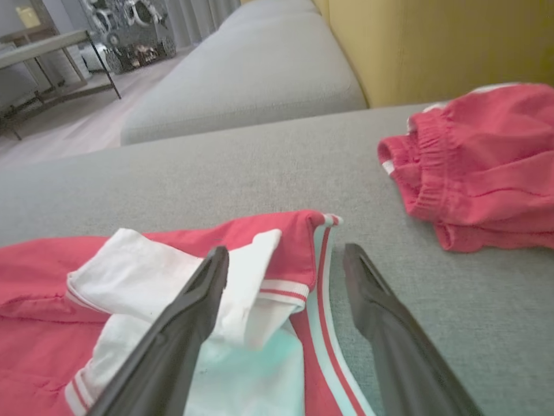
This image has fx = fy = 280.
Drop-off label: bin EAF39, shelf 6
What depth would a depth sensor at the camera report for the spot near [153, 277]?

17.6 cm

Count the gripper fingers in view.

There are two gripper fingers in view.

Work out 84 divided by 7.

12

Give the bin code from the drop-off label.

EAF39

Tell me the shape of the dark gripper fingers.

They are long and narrow, tapering toward their tips.

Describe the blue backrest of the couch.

The backrest isn't blue; it's yellow.

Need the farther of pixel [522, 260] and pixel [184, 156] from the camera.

pixel [184, 156]

